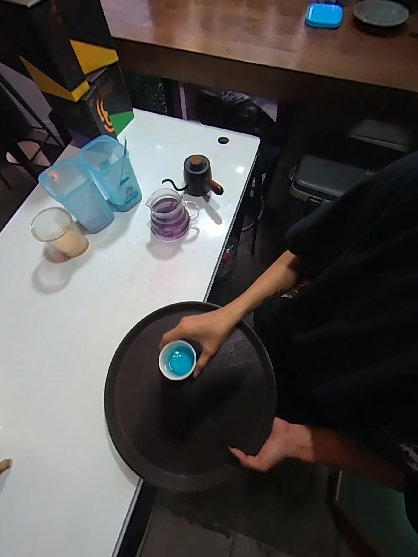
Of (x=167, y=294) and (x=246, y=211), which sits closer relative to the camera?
(x=167, y=294)

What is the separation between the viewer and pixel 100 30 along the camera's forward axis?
541 millimetres

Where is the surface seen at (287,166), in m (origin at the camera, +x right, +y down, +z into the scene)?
(0.420, -0.602, 1.200)

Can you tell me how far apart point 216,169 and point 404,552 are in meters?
1.20

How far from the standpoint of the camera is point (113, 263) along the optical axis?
56.3cm

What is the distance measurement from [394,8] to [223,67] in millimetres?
465

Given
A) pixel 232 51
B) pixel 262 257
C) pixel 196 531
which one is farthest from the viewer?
pixel 262 257

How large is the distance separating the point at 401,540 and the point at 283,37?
139.7 centimetres

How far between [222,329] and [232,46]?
29.66 inches

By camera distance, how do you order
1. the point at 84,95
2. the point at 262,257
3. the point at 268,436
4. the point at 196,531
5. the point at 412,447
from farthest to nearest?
1. the point at 262,257
2. the point at 196,531
3. the point at 84,95
4. the point at 268,436
5. the point at 412,447

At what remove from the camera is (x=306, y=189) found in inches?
30.46

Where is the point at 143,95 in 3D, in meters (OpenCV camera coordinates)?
(-0.318, -0.889, 1.084)

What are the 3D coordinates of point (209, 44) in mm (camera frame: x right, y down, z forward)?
(1, -603, 573)

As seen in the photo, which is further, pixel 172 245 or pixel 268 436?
pixel 172 245

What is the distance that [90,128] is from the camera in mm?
603

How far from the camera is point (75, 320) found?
532 mm

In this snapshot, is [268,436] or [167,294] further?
[167,294]

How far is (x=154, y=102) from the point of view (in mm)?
1130

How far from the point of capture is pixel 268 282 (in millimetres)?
424

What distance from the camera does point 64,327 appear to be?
527 millimetres

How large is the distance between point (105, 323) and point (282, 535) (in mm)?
1290

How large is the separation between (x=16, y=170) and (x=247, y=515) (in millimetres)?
2355

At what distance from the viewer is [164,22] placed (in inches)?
25.84
